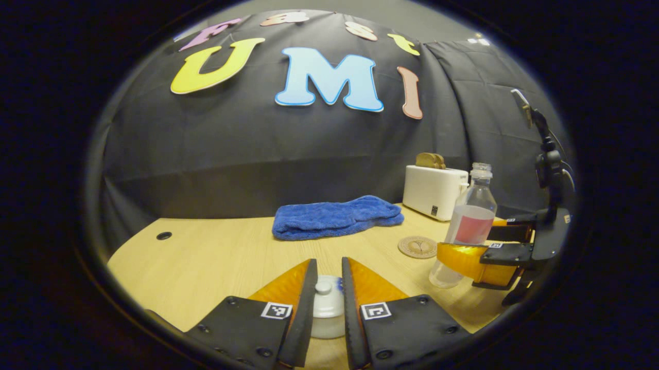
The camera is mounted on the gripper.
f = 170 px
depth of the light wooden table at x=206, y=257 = 23.6 cm
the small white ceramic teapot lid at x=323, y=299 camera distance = 10.7 cm
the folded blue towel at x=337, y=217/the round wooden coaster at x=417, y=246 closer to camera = the round wooden coaster
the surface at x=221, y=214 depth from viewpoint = 44.3 cm
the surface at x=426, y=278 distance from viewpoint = 19.7 cm
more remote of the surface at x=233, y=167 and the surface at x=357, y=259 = the surface at x=233, y=167
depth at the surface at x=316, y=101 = 45.0 cm
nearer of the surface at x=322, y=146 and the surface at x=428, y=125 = the surface at x=322, y=146
